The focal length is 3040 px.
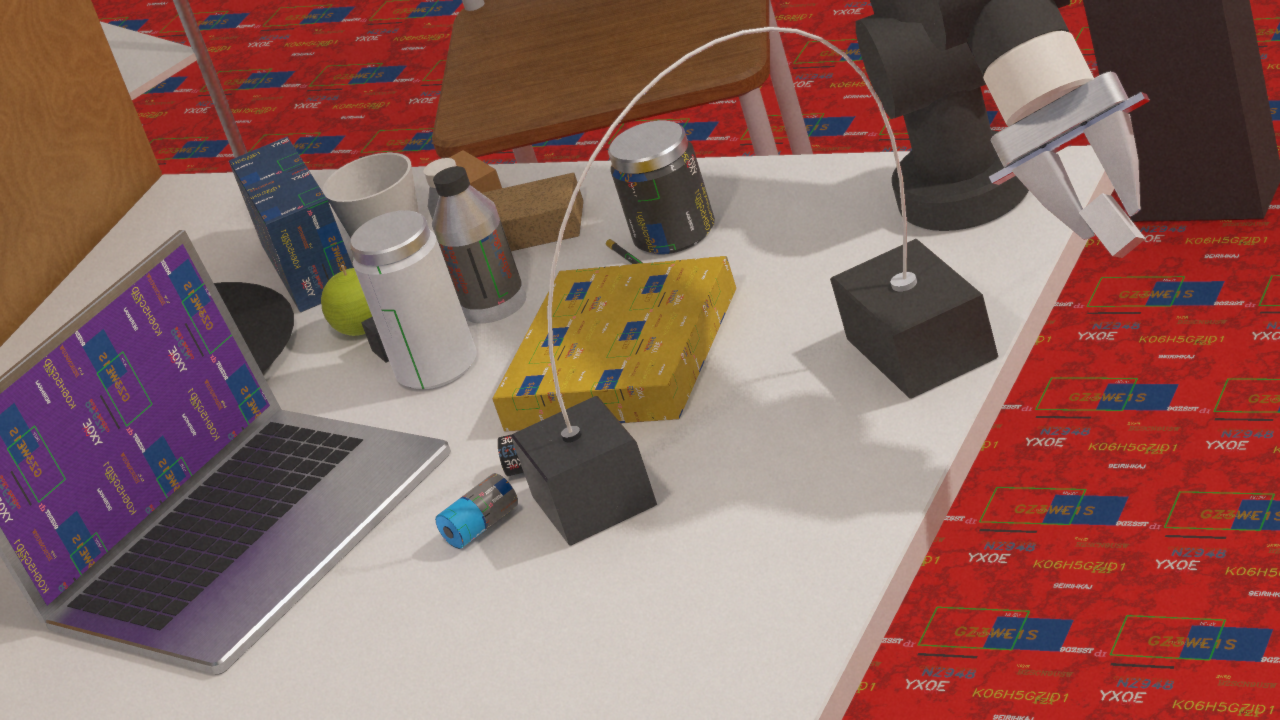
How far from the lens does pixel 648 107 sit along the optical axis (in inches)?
149.35

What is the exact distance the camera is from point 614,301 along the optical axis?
2614 millimetres

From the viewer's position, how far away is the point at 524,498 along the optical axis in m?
2.460

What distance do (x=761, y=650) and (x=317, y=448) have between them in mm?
547

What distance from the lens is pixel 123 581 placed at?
2496mm

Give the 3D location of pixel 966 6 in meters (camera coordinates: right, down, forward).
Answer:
(0.235, -0.255, 2.190)

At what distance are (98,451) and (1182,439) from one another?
5.230 feet

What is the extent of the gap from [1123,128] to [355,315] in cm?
82.7

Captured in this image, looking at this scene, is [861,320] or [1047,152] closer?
[1047,152]

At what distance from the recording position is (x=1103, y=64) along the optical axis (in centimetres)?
398.8

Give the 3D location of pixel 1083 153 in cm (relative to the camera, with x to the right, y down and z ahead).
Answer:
(39.1, -18.2, 267.9)

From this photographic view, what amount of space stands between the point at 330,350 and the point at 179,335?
0.661ft

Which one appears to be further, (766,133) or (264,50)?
(264,50)

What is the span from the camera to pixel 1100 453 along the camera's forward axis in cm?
369.2

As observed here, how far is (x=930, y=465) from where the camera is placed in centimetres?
234.2

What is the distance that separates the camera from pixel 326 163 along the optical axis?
4956 millimetres
